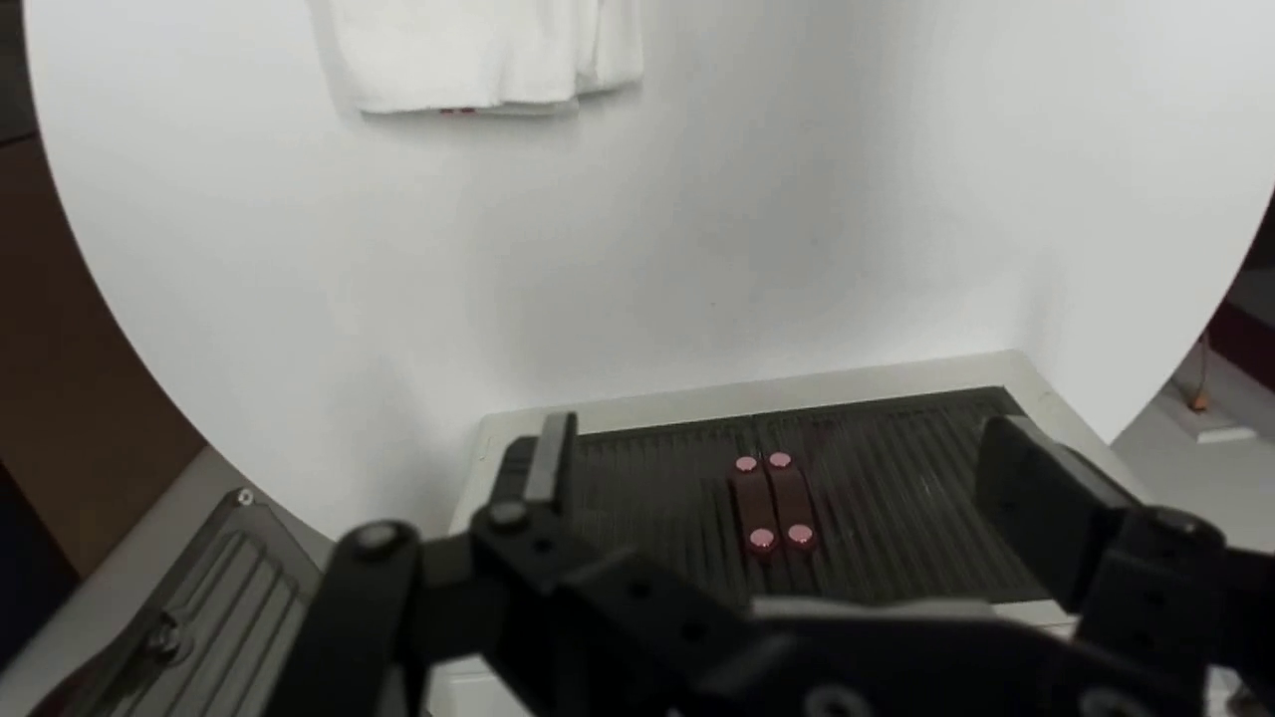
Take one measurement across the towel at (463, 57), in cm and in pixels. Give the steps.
Actual size ≈ 20.1 cm
Edges: (343, 57), (642, 57)
Apparent size = 642 - 343 = 299 px
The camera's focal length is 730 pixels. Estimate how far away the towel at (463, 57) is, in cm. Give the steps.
Distance from the camera = focal length × actual size / apparent size = 730 × 20.1 / 299 = 49.1 cm
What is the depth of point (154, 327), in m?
0.63
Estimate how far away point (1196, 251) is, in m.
0.58
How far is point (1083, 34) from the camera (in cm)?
49.6
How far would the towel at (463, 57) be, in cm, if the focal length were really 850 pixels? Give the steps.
Distance from the camera = focal length × actual size / apparent size = 850 × 20.1 / 299 = 57.1 cm
